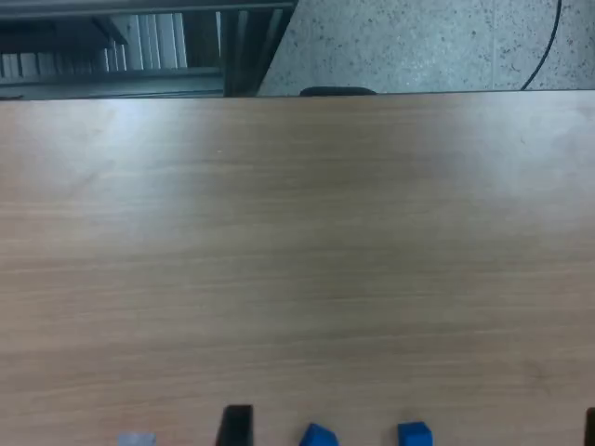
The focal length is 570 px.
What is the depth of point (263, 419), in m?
0.521
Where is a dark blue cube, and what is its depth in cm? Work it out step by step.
Pixel: (416, 429)
Edge pixels: (398, 433), (430, 433)
Size in the image = 430 - 398 = 32 px
Real size ≈ 3.0 cm
Distance = focal length × real size / size in the image = 570 × 3.0 / 32 = 53.4 cm
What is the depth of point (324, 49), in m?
1.188
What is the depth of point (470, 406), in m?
0.548
